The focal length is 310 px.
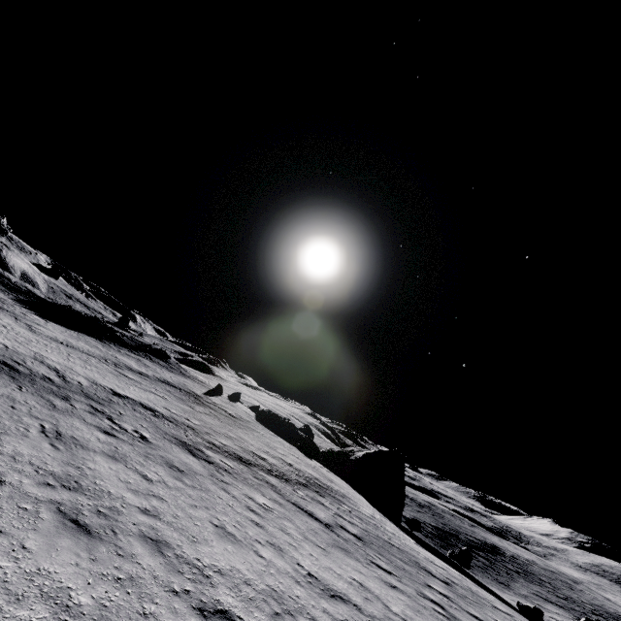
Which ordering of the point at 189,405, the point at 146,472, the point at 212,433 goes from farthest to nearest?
the point at 189,405
the point at 212,433
the point at 146,472

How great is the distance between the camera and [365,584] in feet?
33.6

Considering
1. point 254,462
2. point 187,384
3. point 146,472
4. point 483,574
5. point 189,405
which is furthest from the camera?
point 483,574

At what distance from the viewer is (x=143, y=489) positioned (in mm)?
8961

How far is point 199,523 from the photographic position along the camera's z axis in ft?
28.6

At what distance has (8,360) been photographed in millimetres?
14078

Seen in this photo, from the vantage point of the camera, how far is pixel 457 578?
636 inches

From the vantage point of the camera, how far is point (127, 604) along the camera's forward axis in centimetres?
509

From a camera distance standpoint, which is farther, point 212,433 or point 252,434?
point 252,434

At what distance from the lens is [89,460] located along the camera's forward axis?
29.6ft

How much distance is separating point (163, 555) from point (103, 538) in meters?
1.29

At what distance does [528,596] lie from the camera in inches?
1778

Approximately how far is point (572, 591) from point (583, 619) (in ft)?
174

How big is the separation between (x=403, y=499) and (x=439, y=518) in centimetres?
4126

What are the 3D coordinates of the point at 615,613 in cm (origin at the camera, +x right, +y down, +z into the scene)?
(5065, 5032, 5153)

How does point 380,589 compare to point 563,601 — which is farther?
point 563,601

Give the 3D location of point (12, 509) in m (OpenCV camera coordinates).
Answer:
(-5.55, 3.71, 5.77)

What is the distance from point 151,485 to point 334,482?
68.2 ft

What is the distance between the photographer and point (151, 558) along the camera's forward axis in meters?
6.40

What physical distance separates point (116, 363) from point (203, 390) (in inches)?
468

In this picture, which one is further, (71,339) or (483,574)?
(483,574)

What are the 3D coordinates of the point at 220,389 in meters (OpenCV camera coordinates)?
(-12.36, 10.89, 42.75)

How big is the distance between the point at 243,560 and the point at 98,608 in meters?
4.06
